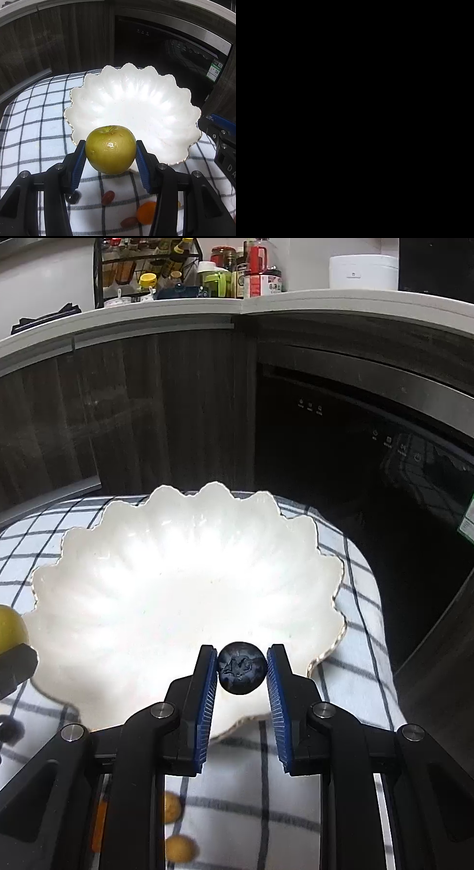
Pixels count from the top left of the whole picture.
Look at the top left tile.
Q: With the gripper opened to 100 mm, will the apple seen at [111, 149] fit between the fingers? Write 1 for yes and 0 for no.
A: 1
